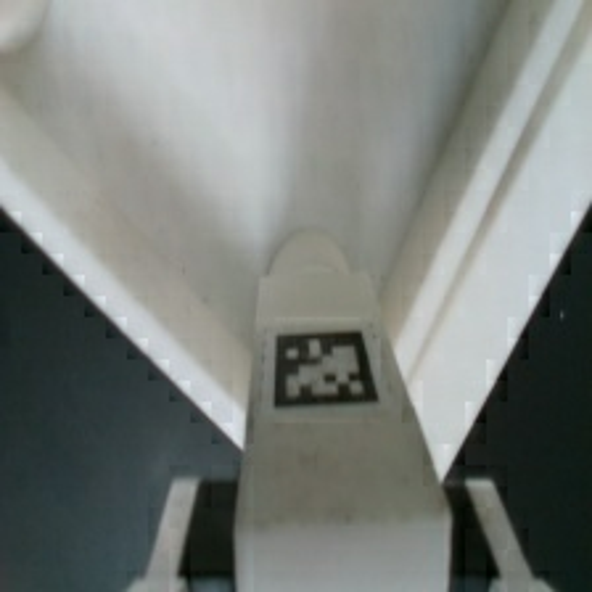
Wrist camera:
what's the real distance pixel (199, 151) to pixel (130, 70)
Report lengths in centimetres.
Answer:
2.5
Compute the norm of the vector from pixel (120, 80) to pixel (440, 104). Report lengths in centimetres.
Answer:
10.4
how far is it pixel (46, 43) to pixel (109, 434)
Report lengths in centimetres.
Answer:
8.0
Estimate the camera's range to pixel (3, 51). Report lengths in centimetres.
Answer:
13.0
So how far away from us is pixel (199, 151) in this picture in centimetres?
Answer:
14.0
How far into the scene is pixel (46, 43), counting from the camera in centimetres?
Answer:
13.2
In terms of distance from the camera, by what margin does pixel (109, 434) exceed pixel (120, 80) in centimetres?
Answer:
2.4
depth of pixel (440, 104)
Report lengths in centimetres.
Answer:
13.9
